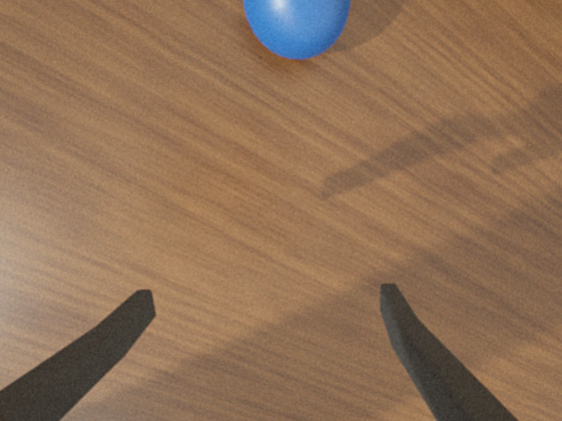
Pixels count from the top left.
fingertip-to-ball lateral offset (mm) = right: 9
sideways alignment to pixel column 256, row 90 (mm) = left: 13
